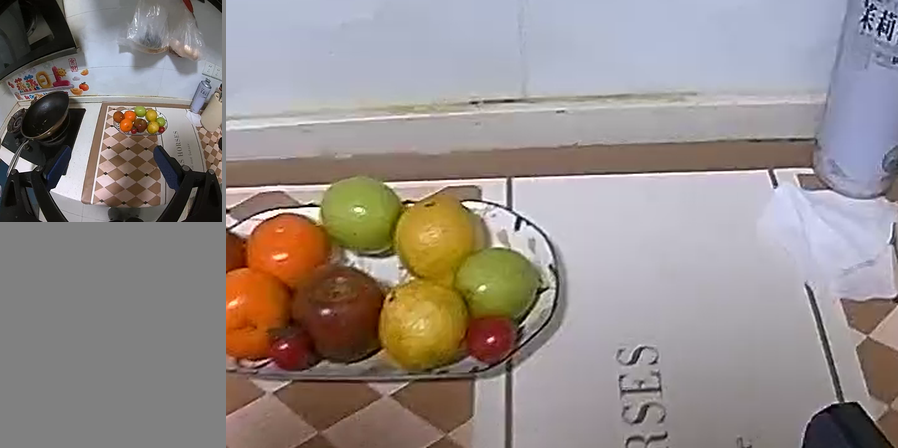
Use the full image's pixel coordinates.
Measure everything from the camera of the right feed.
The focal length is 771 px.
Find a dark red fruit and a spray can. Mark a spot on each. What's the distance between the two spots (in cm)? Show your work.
Dark red fruit: at (339, 311), depth: about 48.3 cm
Spray can: at (886, 51), depth: about 51.5 cm
Difference across the image: about 43.1 cm
Depth difference = 51.5 - 48.3 = 3.2 cm
Total distance = sqrt(difference across the image^2 + depth difference^2) = sqrt(43.1^2 + 3.2^2) = 43.2 cm
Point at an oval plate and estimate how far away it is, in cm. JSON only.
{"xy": [550, 262], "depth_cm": 54.8}
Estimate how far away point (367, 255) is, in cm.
58.4
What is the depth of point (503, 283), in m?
0.50
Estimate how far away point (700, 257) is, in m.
0.58
